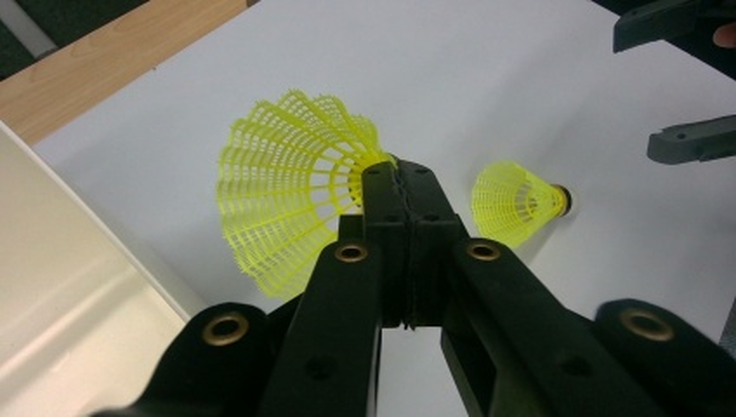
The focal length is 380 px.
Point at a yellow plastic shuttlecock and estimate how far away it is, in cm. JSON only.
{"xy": [518, 202], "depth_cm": 30.4}
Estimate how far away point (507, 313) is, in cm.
6.1
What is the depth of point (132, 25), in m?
0.387
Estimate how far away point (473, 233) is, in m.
0.302
